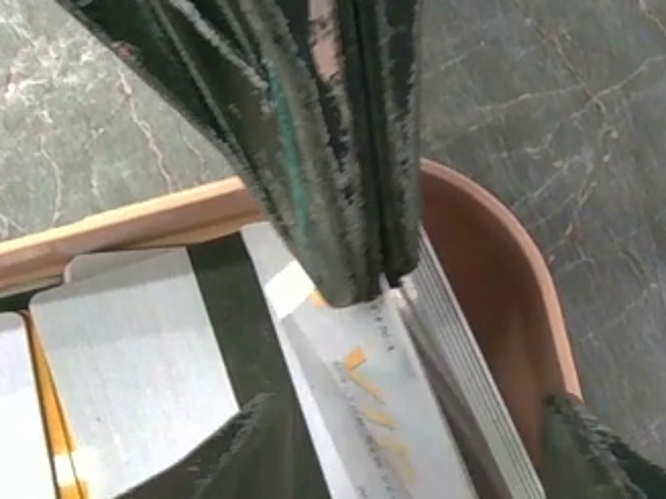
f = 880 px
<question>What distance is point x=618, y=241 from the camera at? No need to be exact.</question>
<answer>8 inches</answer>
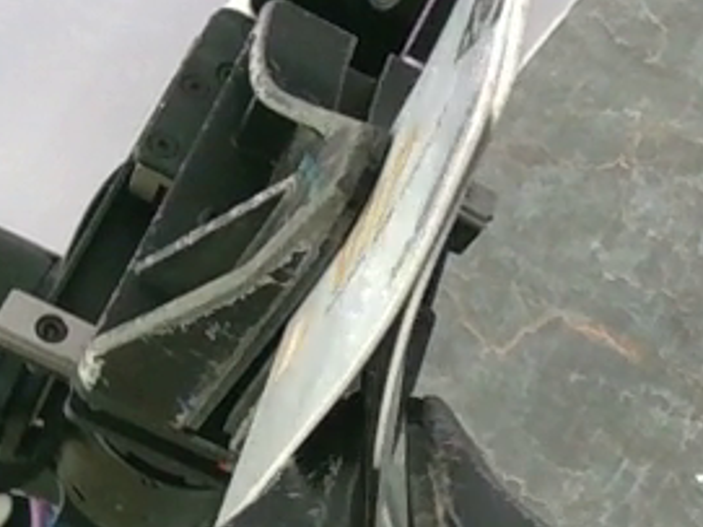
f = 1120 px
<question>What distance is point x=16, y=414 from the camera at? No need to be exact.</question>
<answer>11 inches</answer>
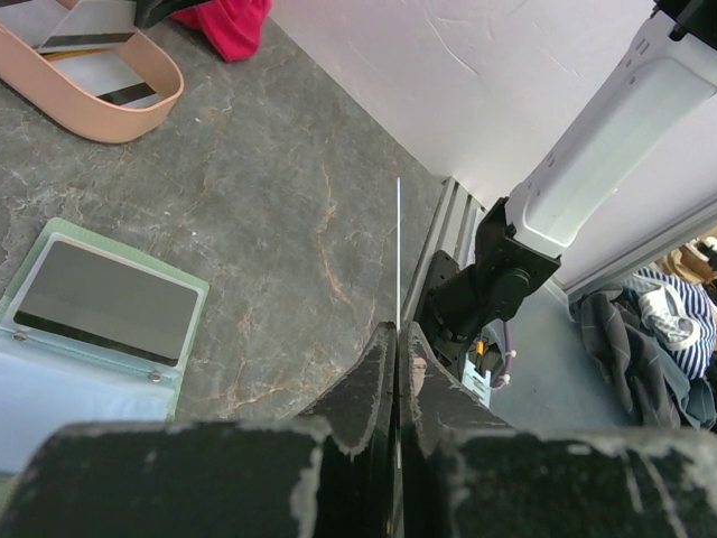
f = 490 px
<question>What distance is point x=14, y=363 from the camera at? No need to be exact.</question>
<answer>10 inches</answer>
